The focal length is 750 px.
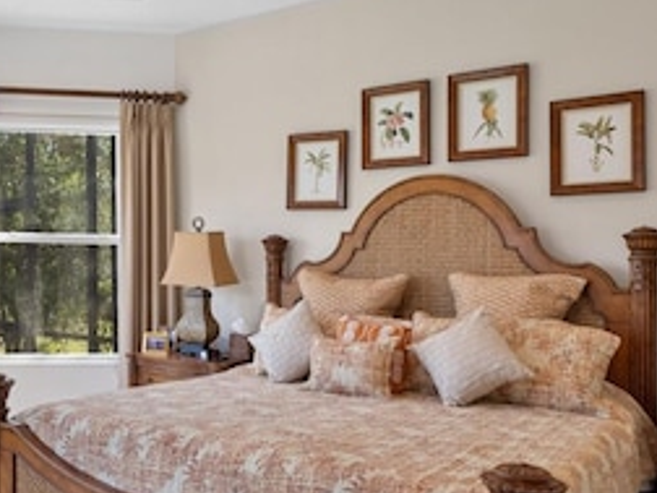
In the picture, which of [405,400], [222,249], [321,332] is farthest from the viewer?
[222,249]

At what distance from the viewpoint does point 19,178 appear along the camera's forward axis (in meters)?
4.68

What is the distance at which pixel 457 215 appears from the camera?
3947 millimetres

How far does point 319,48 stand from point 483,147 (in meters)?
1.15

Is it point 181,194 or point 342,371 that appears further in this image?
point 181,194

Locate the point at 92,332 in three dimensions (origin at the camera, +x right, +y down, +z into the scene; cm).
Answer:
(-159, 58, 480)

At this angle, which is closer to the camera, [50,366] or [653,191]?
[653,191]

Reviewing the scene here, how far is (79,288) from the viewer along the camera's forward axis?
480 cm

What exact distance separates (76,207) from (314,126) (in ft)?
5.52

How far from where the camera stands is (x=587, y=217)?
373 centimetres

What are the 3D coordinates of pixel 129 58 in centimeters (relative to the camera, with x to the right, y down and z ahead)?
(-133, -124, 484)

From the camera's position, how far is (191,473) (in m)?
2.14

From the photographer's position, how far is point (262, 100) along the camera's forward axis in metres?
4.61

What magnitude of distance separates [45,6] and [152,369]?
225cm

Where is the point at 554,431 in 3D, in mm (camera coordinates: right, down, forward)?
(710, 613, 2625)

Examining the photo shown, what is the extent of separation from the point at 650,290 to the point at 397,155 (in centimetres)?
138

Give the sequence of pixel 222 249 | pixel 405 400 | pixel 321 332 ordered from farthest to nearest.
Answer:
pixel 222 249 > pixel 321 332 > pixel 405 400

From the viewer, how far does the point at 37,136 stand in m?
4.73

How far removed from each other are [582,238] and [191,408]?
205 cm

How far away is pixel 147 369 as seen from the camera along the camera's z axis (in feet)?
13.9

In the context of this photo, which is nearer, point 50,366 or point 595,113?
point 595,113

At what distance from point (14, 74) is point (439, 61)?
103 inches

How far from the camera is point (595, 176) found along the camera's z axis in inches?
146
